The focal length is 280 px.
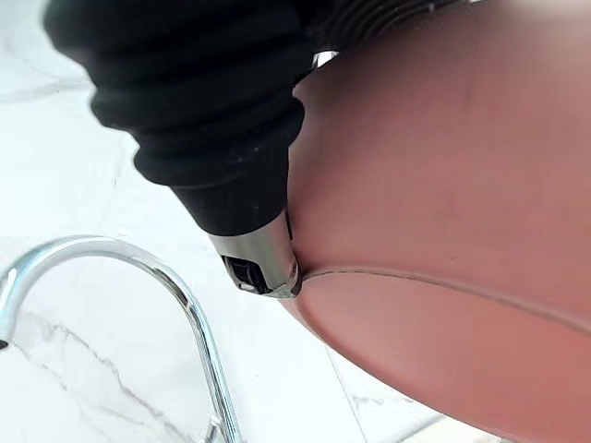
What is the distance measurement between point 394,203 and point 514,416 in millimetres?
105

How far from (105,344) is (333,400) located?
0.31 m

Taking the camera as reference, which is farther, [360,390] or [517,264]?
[360,390]

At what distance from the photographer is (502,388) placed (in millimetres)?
99

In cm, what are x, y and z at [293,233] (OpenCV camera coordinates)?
(0.2, 0.0, 9.4)

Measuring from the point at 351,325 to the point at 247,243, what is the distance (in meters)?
0.06

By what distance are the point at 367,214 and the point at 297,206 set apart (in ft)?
0.07

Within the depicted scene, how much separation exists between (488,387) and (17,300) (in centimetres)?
23.0

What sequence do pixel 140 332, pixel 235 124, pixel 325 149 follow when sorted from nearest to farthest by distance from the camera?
1. pixel 235 124
2. pixel 325 149
3. pixel 140 332

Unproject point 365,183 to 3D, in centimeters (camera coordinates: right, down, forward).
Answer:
(2.0, -1.3, 7.2)

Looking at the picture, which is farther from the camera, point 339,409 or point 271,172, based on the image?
point 339,409

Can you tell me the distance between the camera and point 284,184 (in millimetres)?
71

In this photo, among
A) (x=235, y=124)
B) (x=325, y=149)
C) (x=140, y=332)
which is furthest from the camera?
(x=140, y=332)

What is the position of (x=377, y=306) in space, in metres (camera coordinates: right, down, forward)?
(0.030, 0.026, 0.095)

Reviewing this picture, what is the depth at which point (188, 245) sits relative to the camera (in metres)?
0.40

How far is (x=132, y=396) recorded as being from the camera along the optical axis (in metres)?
0.32

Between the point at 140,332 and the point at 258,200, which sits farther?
the point at 140,332

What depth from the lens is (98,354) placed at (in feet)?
1.03

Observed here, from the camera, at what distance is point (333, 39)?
0.215ft

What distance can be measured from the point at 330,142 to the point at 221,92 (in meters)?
0.04

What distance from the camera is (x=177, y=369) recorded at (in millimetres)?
351

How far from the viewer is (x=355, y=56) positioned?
6.5cm

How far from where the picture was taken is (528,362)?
81mm
